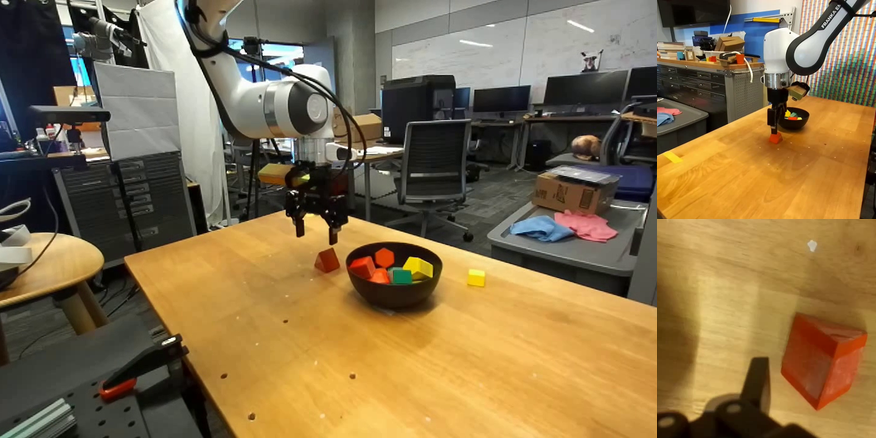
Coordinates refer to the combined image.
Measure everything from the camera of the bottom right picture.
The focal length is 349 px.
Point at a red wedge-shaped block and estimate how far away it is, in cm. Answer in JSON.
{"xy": [823, 361], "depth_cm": 18.8}
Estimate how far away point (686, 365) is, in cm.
22.7
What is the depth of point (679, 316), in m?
0.22
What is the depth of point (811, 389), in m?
0.20
